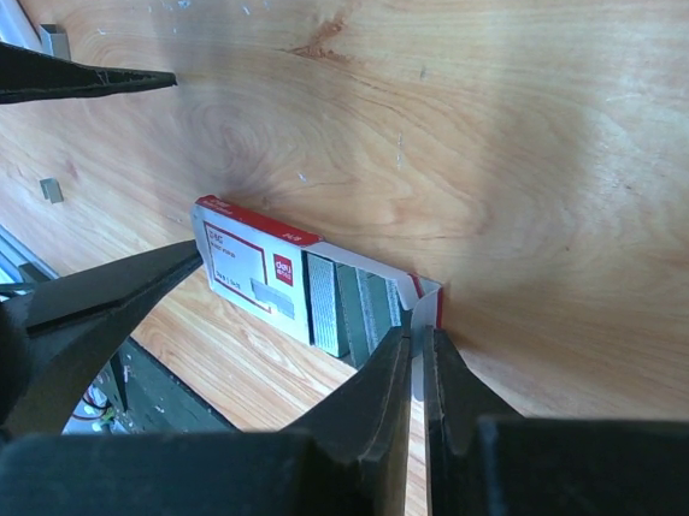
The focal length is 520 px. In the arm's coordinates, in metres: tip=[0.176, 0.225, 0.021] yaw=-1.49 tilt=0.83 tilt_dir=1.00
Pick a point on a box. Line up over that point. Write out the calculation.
Box: at (253, 262)
Spot straight below the gripper: (422, 324)
Gap right in the image: about -0.070 m
Gap up in the image: about 0.007 m
Image right, in the arm's axes = (cos(yaw), sin(yaw)) = (cos(-1.49), sin(-1.49)) = (0.081, -0.997)
Image up, in the arm's axes = (-sin(yaw), cos(yaw)) = (0.997, 0.081)
Move = gap right * image right + gap up * image up = -0.070 * (0.081, -0.997) + 0.007 * (0.997, 0.081) = (0.001, 0.070) m
Goal = tip + move = (0.176, 0.225) + (0.001, 0.070) = (0.177, 0.295) m
Distance to move = sqrt(0.001^2 + 0.070^2) = 0.070 m
Lined up to begin with (within 0.02 m)? 0.070 >= 0.02, so no
